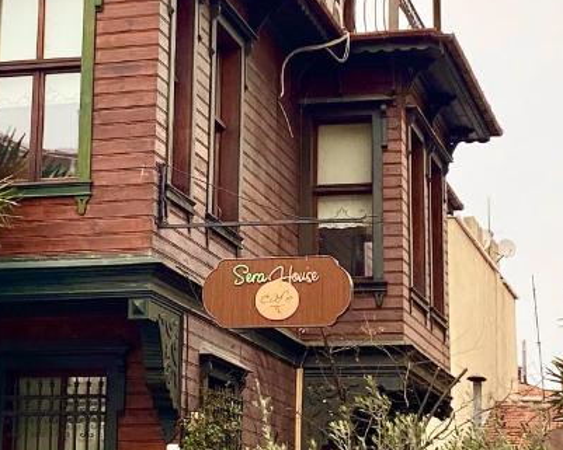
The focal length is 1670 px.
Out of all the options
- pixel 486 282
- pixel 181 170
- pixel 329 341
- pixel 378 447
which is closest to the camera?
pixel 378 447

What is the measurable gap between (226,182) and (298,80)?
3.17 meters

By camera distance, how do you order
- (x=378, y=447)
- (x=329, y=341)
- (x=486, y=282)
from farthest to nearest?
(x=486, y=282)
(x=329, y=341)
(x=378, y=447)

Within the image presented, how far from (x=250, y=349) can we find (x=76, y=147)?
3585 mm

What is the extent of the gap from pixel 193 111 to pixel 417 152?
582 centimetres

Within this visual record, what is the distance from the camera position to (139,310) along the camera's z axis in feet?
44.8

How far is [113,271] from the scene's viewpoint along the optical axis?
1377cm

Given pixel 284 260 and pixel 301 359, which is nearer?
pixel 284 260

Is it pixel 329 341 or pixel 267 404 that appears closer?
pixel 267 404

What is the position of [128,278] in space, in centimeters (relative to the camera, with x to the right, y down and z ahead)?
(-126, 44, 1376)

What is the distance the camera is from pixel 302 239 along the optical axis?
762 inches

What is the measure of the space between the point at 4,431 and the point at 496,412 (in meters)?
4.94

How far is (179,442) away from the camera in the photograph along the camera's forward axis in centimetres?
1415

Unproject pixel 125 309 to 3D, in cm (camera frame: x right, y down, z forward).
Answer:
(-131, 71, 1409)

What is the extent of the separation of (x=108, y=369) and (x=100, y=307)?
571 mm

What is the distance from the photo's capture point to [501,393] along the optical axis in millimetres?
38074

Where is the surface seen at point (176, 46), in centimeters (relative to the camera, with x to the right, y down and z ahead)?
(-96, -163, 1521)

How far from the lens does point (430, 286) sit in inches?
846

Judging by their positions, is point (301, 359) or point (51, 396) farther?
point (301, 359)

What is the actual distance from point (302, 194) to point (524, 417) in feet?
58.6

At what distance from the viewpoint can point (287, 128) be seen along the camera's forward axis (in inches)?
755

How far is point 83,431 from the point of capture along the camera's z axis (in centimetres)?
1447

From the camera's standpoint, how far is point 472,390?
32.4 metres
